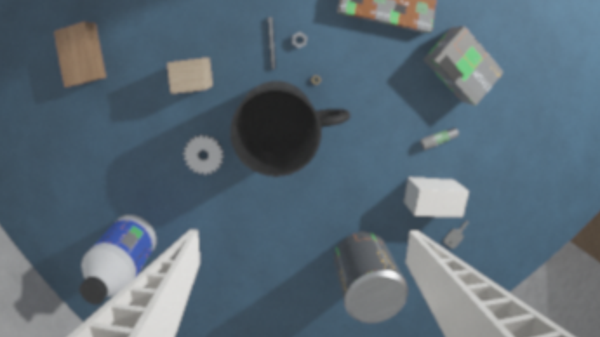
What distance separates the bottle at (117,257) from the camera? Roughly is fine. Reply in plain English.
The bottle at (117,257) has a depth from the camera of 41 cm.
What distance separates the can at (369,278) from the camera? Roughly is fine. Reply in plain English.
The can at (369,278) has a depth from the camera of 42 cm.
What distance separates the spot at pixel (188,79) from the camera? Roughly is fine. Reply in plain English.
The spot at pixel (188,79) has a depth from the camera of 41 cm.
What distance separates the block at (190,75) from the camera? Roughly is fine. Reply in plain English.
The block at (190,75) has a depth from the camera of 41 cm.
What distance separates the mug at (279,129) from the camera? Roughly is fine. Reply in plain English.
The mug at (279,129) has a depth from the camera of 48 cm.
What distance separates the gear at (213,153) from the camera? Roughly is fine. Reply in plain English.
The gear at (213,153) has a depth from the camera of 48 cm.
